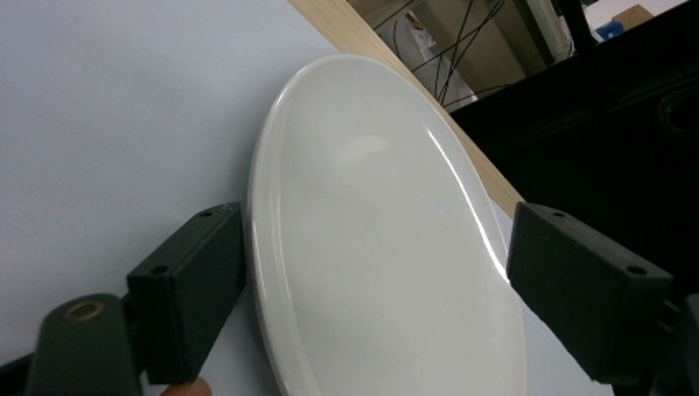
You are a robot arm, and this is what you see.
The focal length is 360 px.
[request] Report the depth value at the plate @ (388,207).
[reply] 18.4 cm
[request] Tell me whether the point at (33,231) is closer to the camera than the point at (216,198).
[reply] yes
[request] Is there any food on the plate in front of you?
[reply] No, the plate is empty.
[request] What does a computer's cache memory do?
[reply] It keeps frequently used data close to the processor so it can be accessed quickly.
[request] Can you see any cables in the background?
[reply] Yes, some dark cables.
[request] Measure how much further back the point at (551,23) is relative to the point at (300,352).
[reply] 114.7 cm
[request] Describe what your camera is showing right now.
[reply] A shiny white plate lies on a pale surface with a wooden edge, between two dark gripper fingers, with some dark cables in the background.
